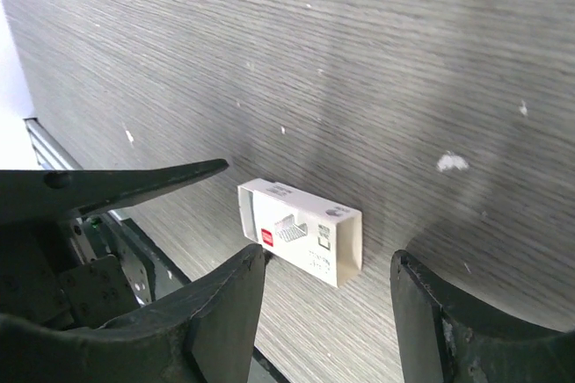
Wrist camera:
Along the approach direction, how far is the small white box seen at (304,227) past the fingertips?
~0.015 metres
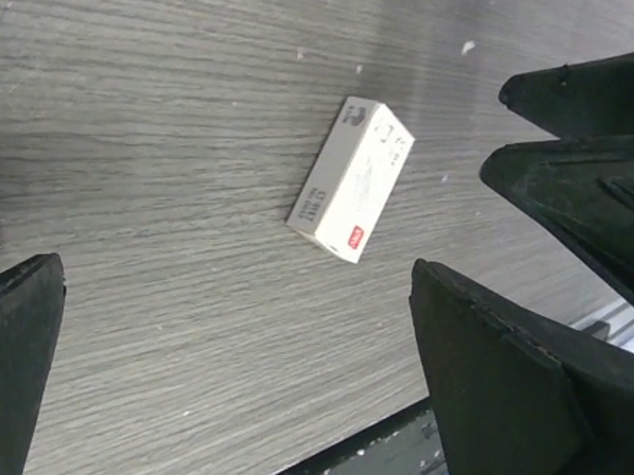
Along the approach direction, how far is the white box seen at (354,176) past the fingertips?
~0.067 metres
